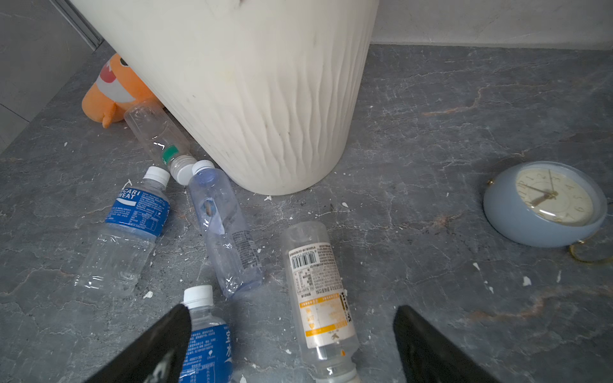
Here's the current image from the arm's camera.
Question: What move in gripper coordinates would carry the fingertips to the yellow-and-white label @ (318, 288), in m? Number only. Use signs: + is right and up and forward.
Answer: [0.027, -0.084, 0.084]

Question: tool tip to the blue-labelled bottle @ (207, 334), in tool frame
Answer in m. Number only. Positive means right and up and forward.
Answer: [-0.081, -0.122, 0.066]

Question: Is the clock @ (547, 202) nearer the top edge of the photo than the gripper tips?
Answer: yes

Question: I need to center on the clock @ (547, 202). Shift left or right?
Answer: right

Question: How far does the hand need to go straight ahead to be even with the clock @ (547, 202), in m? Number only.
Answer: 0.127

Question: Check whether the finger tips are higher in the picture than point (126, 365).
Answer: yes

